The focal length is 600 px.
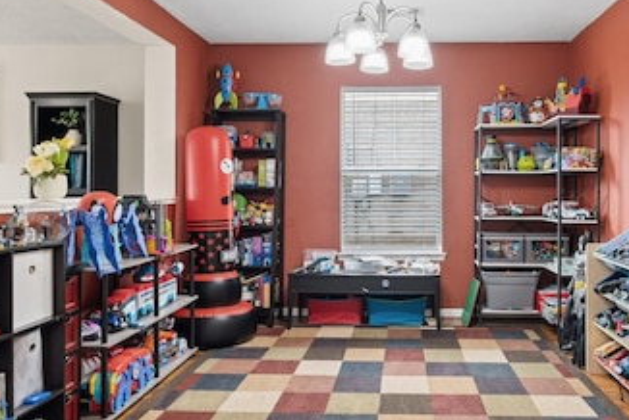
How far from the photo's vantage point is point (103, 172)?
227 inches

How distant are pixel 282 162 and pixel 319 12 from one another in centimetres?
159

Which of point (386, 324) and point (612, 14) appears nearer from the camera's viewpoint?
point (612, 14)

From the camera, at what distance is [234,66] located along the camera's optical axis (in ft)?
19.8

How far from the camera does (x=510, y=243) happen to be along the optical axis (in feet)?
18.1

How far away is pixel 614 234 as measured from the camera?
178 inches

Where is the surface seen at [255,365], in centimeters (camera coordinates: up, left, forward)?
(-113, 41, 443)

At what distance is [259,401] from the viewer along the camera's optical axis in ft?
12.0

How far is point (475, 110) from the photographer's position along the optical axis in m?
5.71

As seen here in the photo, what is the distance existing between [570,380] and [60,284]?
10.2ft

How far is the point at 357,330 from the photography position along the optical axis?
543 centimetres

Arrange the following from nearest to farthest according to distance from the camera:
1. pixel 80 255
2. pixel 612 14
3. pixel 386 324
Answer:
pixel 80 255 → pixel 612 14 → pixel 386 324

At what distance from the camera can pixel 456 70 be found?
574cm

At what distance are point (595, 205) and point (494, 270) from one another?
1083mm

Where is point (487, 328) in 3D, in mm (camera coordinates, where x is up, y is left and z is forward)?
(-1091, -1595, 5354)

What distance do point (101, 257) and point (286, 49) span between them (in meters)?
3.24

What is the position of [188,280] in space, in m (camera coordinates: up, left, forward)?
(-0.60, 1.05, 5.26)

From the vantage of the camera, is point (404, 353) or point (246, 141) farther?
point (246, 141)

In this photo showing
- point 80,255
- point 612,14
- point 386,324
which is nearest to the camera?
point 80,255

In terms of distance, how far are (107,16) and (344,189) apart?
2.68 metres

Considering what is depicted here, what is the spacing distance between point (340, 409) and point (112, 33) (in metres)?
4.07

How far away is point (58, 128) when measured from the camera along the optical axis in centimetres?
581

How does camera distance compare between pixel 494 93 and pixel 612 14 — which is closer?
pixel 612 14
